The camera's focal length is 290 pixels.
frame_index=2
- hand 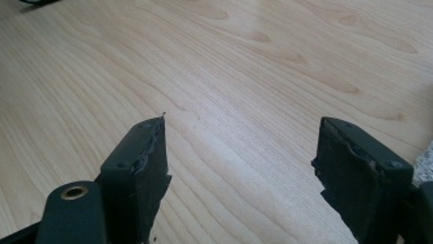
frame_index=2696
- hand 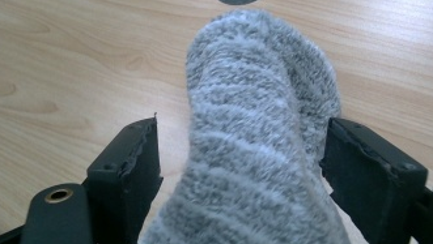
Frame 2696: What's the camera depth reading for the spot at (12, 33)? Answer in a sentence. The depth is 27.0 cm.
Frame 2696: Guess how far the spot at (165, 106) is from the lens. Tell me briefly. 20.1 cm.
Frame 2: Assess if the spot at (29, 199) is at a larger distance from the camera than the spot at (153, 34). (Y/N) N
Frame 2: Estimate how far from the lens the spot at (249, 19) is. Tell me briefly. 25.7 cm or so.
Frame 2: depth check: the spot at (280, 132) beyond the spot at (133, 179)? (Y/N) Y
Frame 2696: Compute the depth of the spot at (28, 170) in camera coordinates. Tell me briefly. Depth: 19.8 cm.
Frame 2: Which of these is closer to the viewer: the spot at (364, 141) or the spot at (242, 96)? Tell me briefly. Should be the spot at (364, 141).
